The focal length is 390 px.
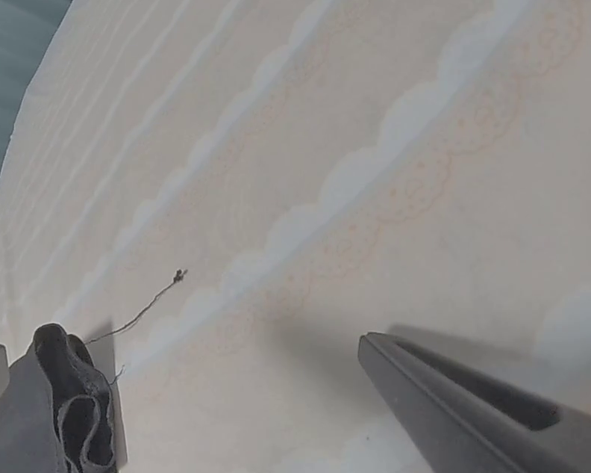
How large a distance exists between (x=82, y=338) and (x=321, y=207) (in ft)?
0.653

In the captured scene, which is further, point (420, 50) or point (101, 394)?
point (101, 394)

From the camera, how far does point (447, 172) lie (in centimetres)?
11.2

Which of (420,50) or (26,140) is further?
(26,140)

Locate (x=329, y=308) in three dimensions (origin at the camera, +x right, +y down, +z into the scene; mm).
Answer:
(11, 23, 128)

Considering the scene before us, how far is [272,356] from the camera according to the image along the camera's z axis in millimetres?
138

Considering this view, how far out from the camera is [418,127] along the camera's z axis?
0.120 m

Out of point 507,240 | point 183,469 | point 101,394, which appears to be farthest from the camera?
point 101,394

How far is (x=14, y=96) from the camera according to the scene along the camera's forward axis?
4.650ft

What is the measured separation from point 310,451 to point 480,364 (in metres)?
0.056

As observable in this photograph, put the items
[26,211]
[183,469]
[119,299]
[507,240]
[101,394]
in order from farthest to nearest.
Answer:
[26,211], [119,299], [101,394], [183,469], [507,240]

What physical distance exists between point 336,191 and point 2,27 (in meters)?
1.784

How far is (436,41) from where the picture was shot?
0.120 m

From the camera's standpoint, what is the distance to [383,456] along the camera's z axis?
0.105 m

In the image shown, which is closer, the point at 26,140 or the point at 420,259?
the point at 420,259

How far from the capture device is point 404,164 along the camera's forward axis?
0.122 m

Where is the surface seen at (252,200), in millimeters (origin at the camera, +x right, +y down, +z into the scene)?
(-18, -15, 163)

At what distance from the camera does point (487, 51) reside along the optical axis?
10.8cm

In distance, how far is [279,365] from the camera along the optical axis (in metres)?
0.135

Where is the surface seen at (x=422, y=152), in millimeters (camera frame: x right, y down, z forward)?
(39, -24, 118)

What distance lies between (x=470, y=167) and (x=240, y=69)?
0.130m

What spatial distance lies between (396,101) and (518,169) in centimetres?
4.6

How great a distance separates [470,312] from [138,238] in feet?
0.596
